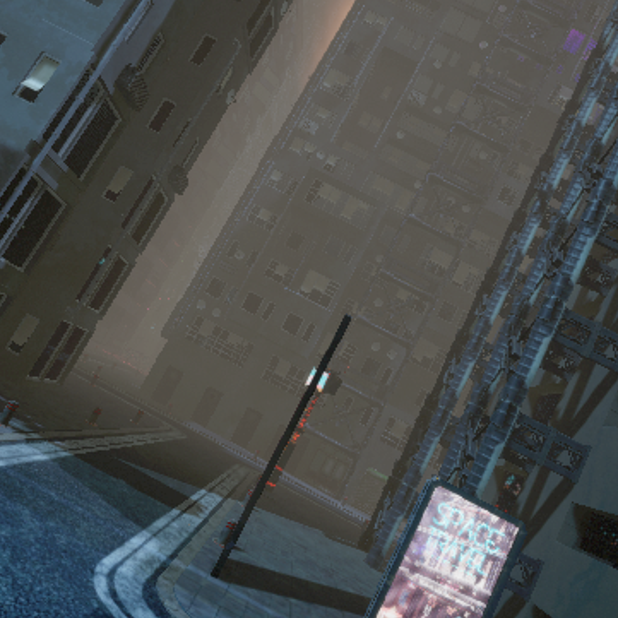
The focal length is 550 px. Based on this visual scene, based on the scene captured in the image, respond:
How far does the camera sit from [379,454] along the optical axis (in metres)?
35.9

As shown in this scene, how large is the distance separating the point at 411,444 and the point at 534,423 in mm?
8009

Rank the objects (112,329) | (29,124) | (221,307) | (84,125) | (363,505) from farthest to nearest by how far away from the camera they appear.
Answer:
(112,329) > (221,307) > (363,505) > (84,125) > (29,124)

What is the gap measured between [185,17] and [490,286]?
15188mm

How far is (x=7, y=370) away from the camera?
17.9 metres

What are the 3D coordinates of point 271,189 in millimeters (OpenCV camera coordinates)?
(-2663, -8525, 39519)

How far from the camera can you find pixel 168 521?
11942 millimetres

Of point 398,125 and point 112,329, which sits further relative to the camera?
point 112,329

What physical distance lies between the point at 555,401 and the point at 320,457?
67.8 feet

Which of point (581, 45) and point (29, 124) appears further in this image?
point (581, 45)

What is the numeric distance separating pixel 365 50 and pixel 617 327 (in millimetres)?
33725

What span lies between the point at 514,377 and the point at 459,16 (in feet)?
127

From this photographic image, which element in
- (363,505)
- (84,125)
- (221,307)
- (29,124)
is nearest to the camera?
(29,124)

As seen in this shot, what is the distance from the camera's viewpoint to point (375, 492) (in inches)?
1400

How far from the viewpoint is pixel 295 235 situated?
40.6m

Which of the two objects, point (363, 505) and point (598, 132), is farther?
point (363, 505)

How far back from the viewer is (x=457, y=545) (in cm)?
1277

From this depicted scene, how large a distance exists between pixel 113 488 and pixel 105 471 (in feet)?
3.86

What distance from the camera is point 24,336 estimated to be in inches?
718

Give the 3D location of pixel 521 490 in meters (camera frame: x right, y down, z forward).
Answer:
(6.23, 5.34, 15.83)

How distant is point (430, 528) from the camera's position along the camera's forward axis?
1529cm

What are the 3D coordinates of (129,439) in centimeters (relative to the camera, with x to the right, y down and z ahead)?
(-619, 452, 1891)

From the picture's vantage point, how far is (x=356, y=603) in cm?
1300
